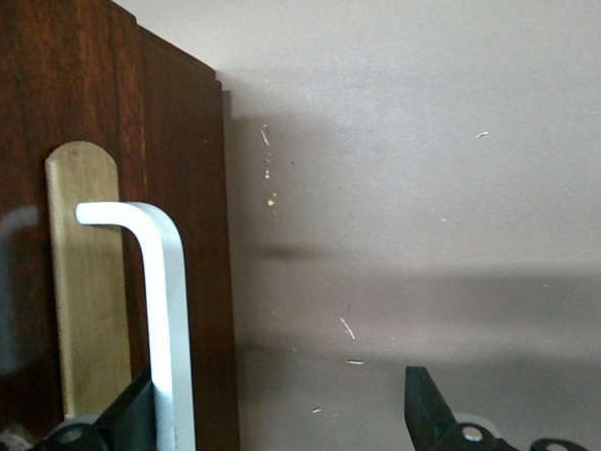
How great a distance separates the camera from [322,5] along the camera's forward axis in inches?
9.98

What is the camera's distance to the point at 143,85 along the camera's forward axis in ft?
0.64

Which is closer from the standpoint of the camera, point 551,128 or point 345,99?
point 551,128

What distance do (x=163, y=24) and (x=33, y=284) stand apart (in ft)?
0.75

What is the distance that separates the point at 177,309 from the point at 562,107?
226mm

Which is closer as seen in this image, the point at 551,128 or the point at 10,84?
the point at 10,84

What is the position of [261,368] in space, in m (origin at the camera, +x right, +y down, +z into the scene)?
(-0.028, 0.103, 0.290)

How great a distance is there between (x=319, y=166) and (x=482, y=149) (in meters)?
0.10

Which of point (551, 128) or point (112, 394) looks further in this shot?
point (551, 128)

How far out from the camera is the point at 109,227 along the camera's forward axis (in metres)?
0.16

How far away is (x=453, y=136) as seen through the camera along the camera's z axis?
236mm

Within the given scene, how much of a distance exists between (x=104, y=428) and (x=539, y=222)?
232 millimetres

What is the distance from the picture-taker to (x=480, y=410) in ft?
0.81

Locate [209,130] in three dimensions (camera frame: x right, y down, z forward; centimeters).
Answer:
(-5.8, -6.1, 25.6)

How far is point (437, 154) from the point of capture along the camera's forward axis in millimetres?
240

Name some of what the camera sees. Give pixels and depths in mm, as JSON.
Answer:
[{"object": "white handle", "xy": [168, 314], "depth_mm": 132}]

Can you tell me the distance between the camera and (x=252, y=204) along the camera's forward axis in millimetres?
281

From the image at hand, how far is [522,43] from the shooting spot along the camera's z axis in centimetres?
22.0
